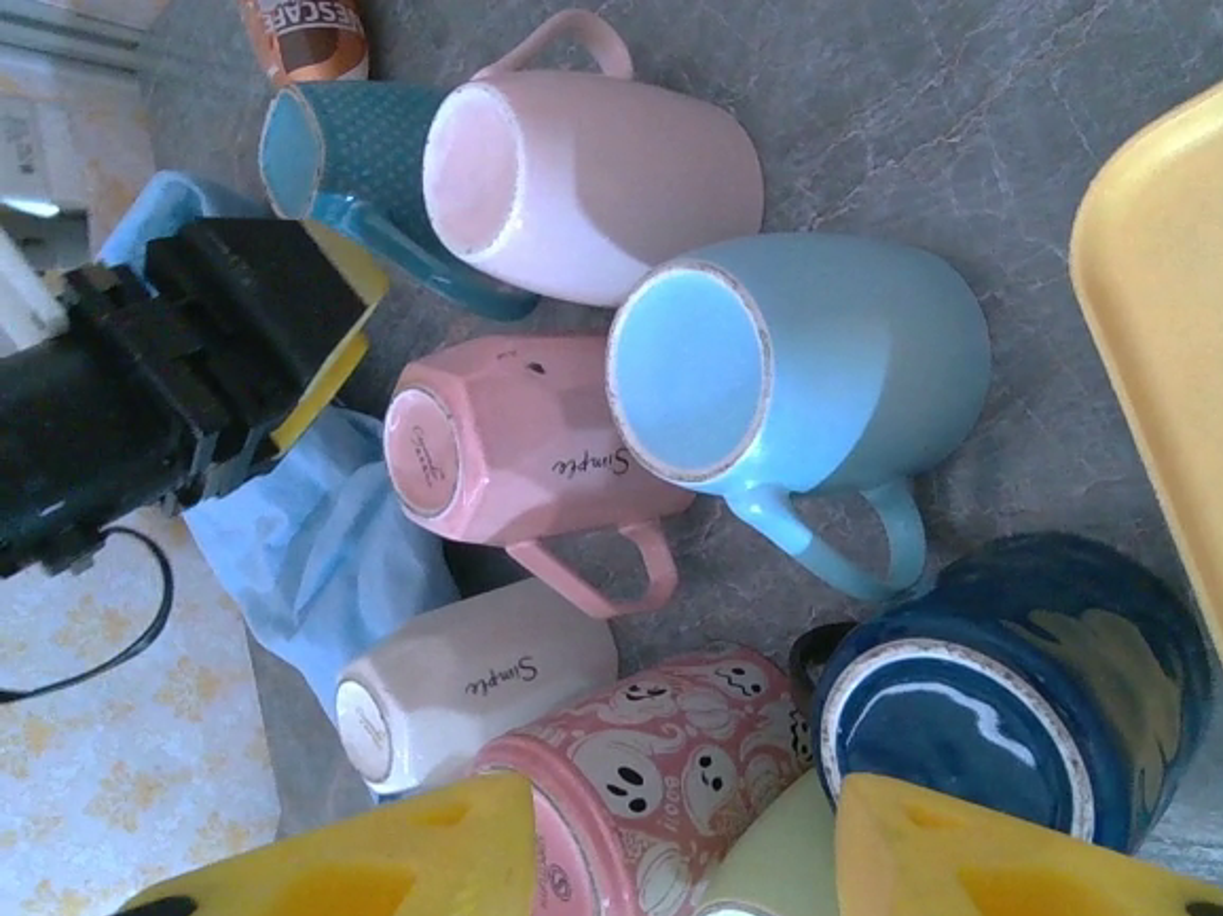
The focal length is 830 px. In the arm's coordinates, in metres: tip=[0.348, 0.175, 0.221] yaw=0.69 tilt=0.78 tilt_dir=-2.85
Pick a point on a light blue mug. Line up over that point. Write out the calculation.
Light blue mug: pixel (815, 371)
Going straight down, the gripper lands at: (1150, 530)
Gap right in the picture ~ -0.056 m
Gap up in the picture ~ 0.046 m
Picture right, in the arm's axes = (cos(yaw), sin(yaw)) = (cos(0.69), sin(0.69)) = (0.771, 0.637)
Picture up, in the arm's axes = (-sin(yaw), cos(yaw)) = (-0.637, 0.771)
Move = gap right * picture right + gap up * picture up = -0.056 * (0.771, 0.637) + 0.046 * (-0.637, 0.771) = (-0.072, 0.000) m
Target = tip + move = (0.348, 0.175) + (-0.072, 0.000) = (0.276, 0.175) m
Length of the move = sqrt((-0.072)**2 + 0.000**2) = 0.072 m
Lined up before moving (within 0.02 m)? 0.072 >= 0.02, so no
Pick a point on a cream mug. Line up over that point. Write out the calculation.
Cream mug: pixel (455, 709)
Going straight down, the gripper lands at: (1150, 530)
Gap right in the picture ~ -0.226 m
Gap up in the picture ~ -0.093 m
Picture right, in the arm's axes = (cos(yaw), sin(yaw)) = (cos(0.69), sin(0.69)) = (0.771, 0.637)
Picture up, in the arm's axes = (-sin(yaw), cos(yaw)) = (-0.637, 0.771)
Move = gap right * picture right + gap up * picture up = -0.226 * (0.771, 0.637) + (-0.093) * (-0.637, 0.771) = (-0.115, -0.216) m
Target = tip + move = (0.348, 0.175) + (-0.115, -0.216) = (0.233, -0.041) m
Length of the move = sqrt((-0.115)**2 + (-0.216)**2) = 0.245 m
Lined up before moving (within 0.02 m)? 0.245 >= 0.02, so no
